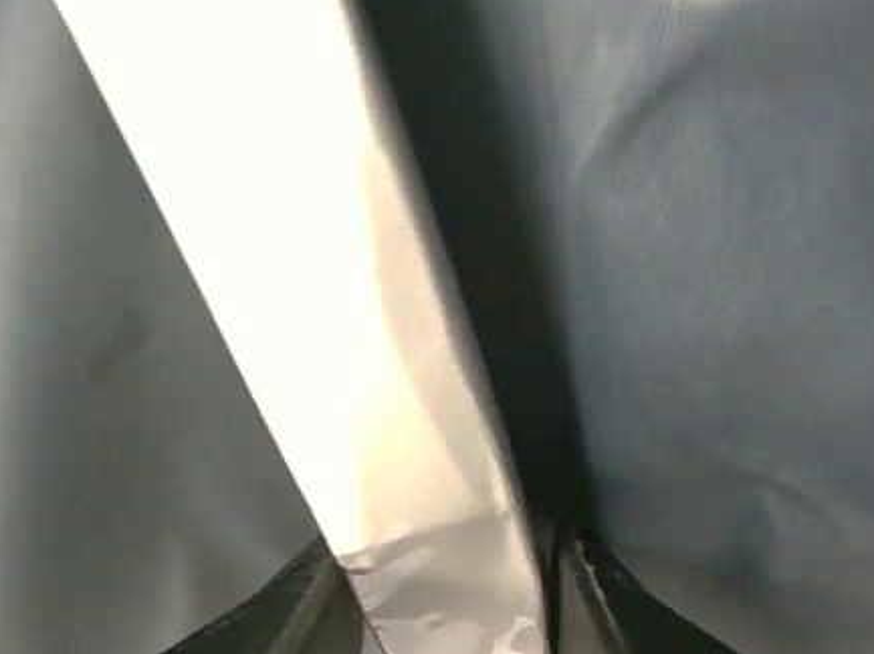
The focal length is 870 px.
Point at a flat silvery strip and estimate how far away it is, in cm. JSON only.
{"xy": [295, 265], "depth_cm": 10.1}
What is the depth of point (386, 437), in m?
0.112
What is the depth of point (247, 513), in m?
0.139
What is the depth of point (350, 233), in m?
0.099
